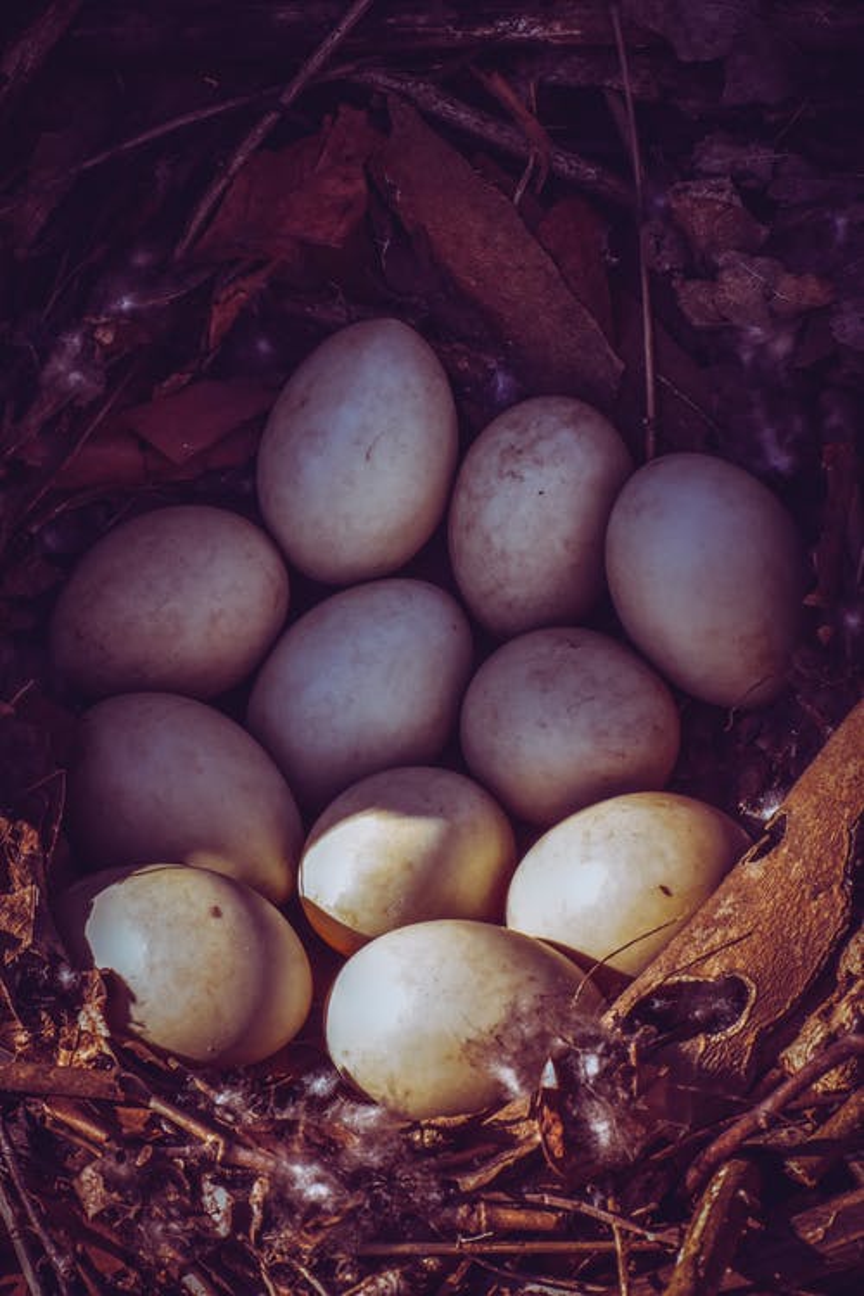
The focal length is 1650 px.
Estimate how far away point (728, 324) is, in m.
0.43
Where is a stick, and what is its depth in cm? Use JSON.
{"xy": [493, 133], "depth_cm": 43.9}
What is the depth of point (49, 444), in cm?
42.0
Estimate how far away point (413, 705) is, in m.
0.43
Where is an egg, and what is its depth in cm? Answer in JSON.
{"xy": [450, 1015], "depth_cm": 35.7}
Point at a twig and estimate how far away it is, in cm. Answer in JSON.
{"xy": [495, 1248], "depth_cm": 32.2}
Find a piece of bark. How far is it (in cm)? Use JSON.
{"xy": [496, 263], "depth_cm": 45.2}
